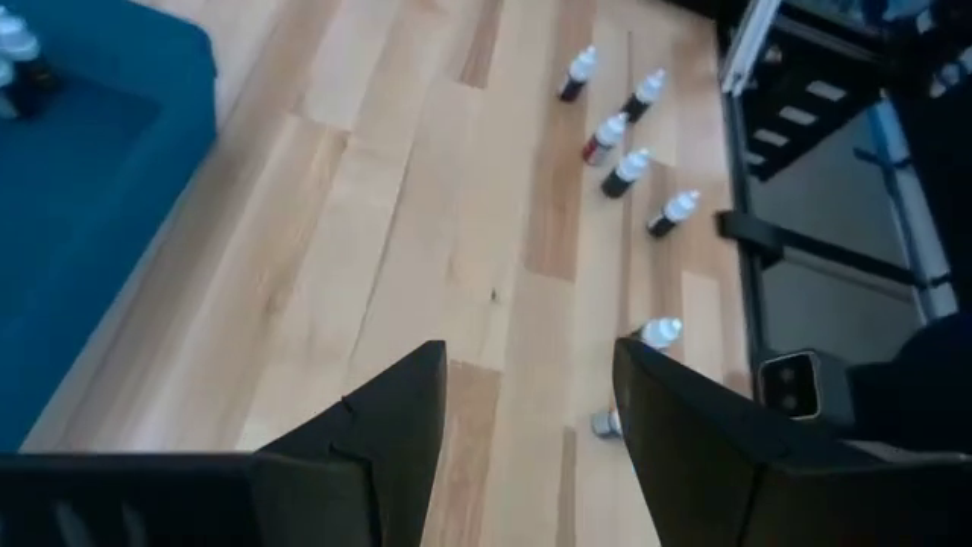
Operator: With the gripper held still, toward which side of the image should the small white-capped bottle at 646,93 be moved to come in line with it?
Robot: left
Operator: How should the gripper move sideways to line up with the tiny white-capped bottle at 629,172: to the left or to the right?
Robot: right
Operator: Suppose the gripper extends 19 centimetres forward. Do the fingertips end up beyond the point level with the tiny white-capped bottle at 629,172?
Robot: nope
